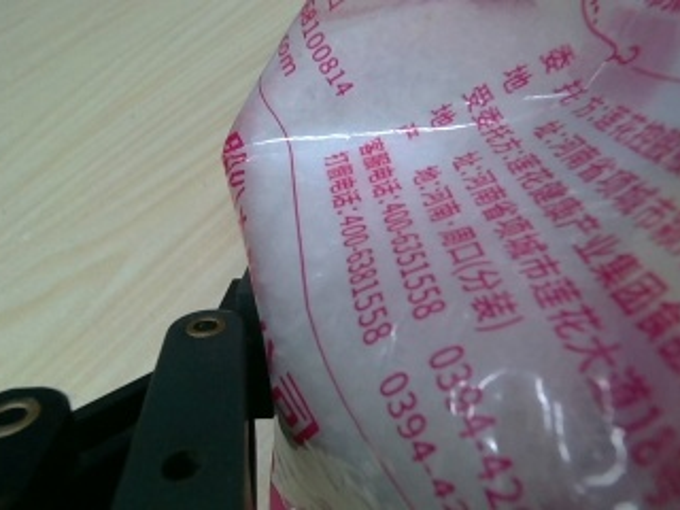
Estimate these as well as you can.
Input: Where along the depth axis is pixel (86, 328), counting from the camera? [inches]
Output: 6.7 in
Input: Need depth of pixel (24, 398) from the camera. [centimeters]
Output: 6.3 cm
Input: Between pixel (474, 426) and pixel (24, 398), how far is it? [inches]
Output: 2.4 in
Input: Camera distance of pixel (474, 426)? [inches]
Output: 2.3 in
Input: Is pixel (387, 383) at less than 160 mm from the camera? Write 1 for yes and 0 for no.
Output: 1
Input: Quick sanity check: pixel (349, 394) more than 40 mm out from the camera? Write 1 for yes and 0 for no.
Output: 1
